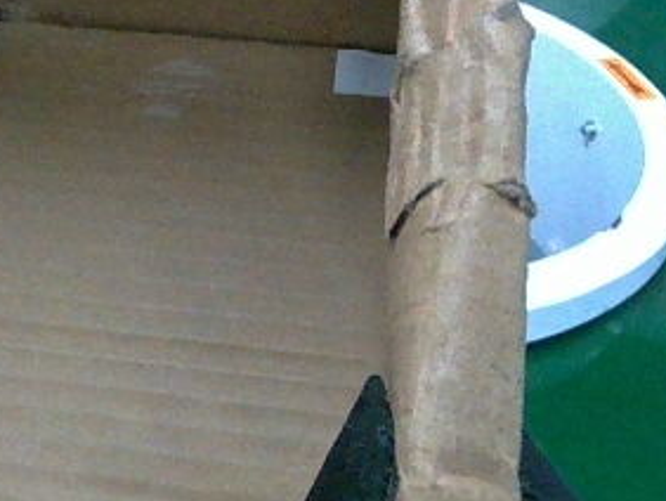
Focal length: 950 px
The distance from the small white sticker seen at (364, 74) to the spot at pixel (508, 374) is 247 millimetres.
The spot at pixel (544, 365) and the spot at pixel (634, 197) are 186 millimetres apart.
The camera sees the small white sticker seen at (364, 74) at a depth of 313 millimetres.
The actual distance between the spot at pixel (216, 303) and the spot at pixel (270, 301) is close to 16 millimetres.
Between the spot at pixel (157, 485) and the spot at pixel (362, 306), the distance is 75 millimetres.
